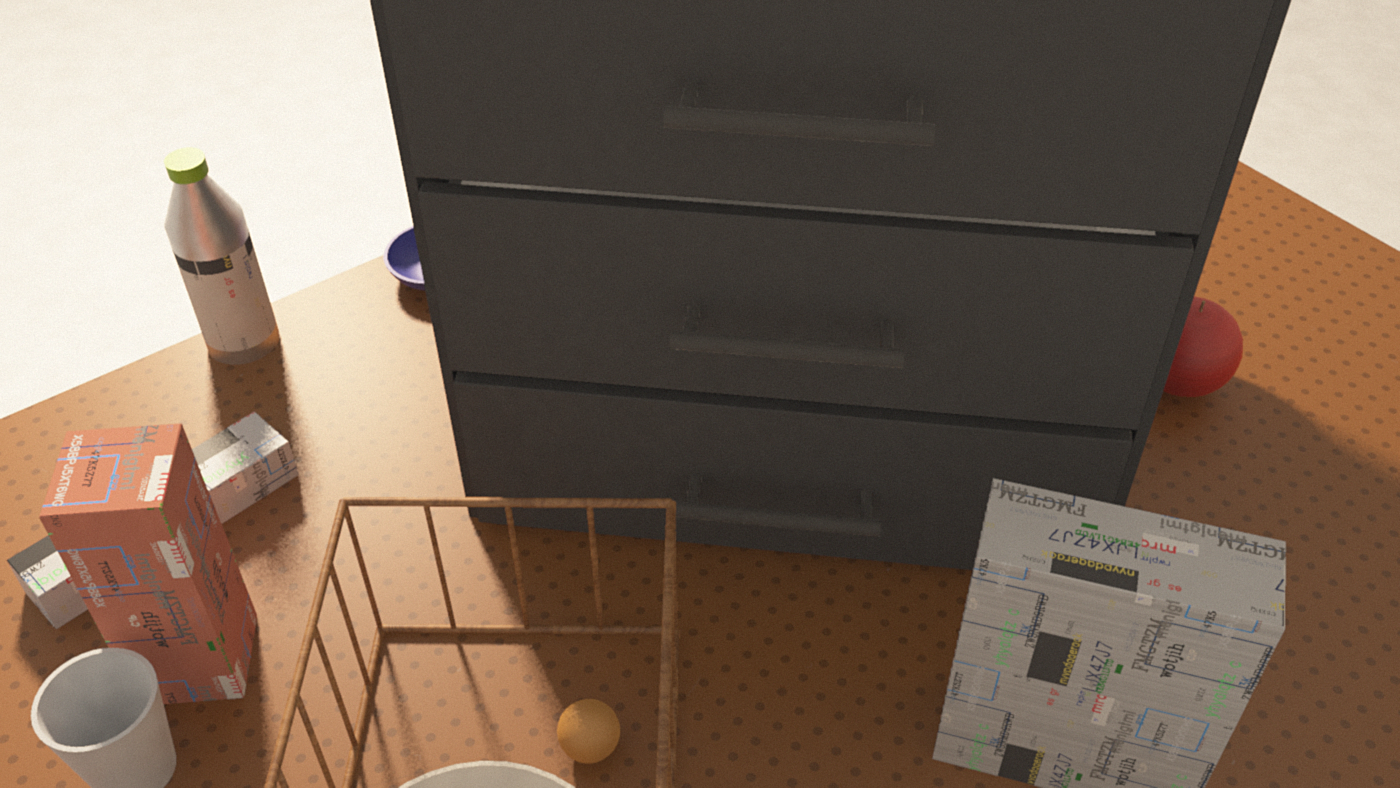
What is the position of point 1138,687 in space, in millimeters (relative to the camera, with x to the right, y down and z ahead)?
(245, 164, 765)

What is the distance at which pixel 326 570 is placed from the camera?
0.810m

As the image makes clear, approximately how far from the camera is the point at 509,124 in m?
0.754

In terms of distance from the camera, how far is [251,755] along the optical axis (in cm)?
88.2

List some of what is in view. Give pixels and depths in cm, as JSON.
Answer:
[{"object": "cup", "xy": [103, 712], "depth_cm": 86.6}]

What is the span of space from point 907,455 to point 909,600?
126 millimetres

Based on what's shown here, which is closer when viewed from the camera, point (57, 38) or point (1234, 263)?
point (1234, 263)

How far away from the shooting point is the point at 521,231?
80.6cm

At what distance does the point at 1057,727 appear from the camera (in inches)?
32.02

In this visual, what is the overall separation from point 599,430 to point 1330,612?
1.724ft

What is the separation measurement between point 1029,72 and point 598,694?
0.485 meters

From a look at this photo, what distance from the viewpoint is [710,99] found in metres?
0.726

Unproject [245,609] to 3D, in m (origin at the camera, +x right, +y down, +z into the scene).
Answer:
(-0.309, 0.146, 0.930)

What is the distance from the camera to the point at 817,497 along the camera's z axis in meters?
0.939

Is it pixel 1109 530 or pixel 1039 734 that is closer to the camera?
pixel 1109 530

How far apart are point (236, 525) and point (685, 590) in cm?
34.0

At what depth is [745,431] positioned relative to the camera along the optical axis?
0.902m

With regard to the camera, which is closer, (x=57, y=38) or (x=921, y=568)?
(x=921, y=568)
